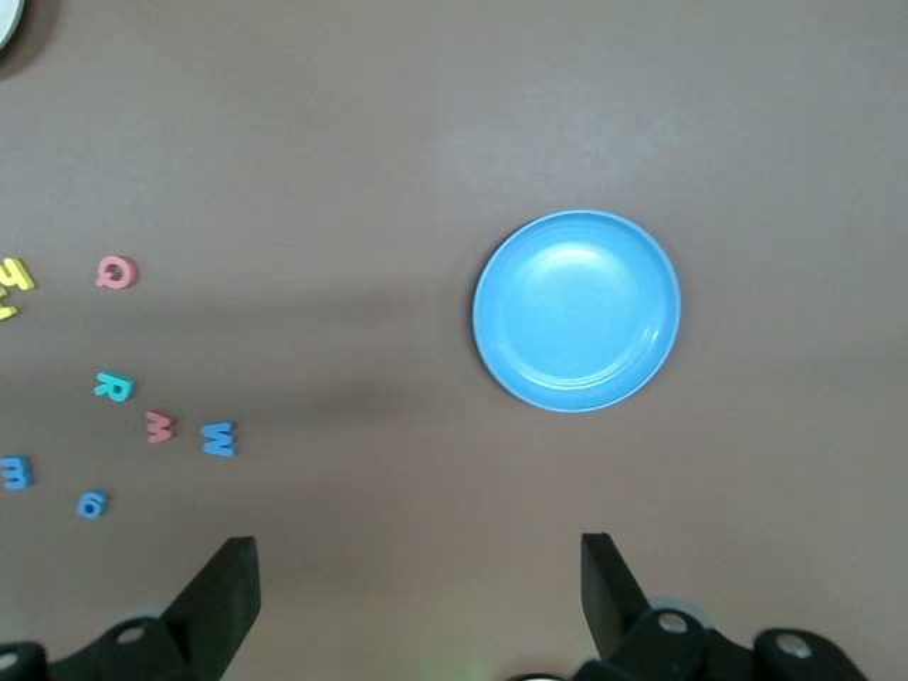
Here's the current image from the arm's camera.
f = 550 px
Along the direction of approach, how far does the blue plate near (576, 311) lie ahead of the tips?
38.8 cm

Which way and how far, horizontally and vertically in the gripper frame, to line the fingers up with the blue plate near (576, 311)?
right by 13.3 cm, up by 4.6 cm

